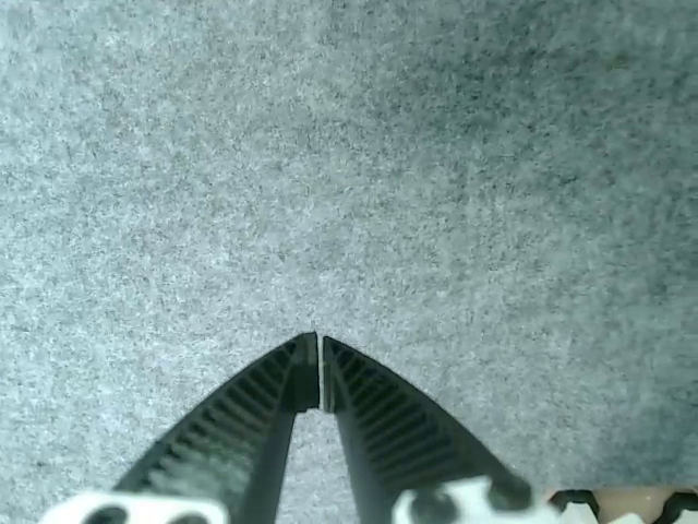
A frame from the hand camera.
I'm trying to figure out if point [147, 25] or point [69, 301] is closer to the camera. Which? point [147, 25]
I'm trying to figure out if point [577, 52] or point [471, 373] is closer to the camera. Which? point [577, 52]
I'm trying to figure out if point [378, 277] or point [77, 415] is closer to the camera. Which? point [378, 277]
Give me the depth of point [275, 202]. I need it in mm. 218
Kindly provide the distance between point [275, 202] and point [69, 301]. I need it in mm. 115
What's the as-the-crow-flies distance from point [147, 25] to point [378, 277]? I need it in mm. 142
